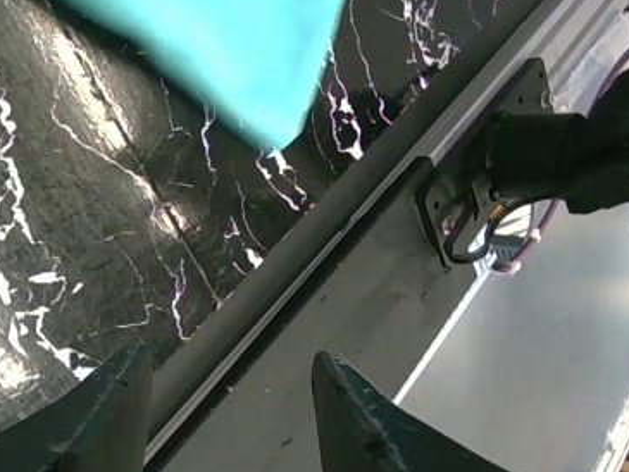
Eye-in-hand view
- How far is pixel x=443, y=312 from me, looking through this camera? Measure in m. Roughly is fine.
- Roughly 0.52m.
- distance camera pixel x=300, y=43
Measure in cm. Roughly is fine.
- Looks like 36cm.
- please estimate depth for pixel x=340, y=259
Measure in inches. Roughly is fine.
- I'd say 17in.
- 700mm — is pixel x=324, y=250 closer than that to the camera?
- Yes.
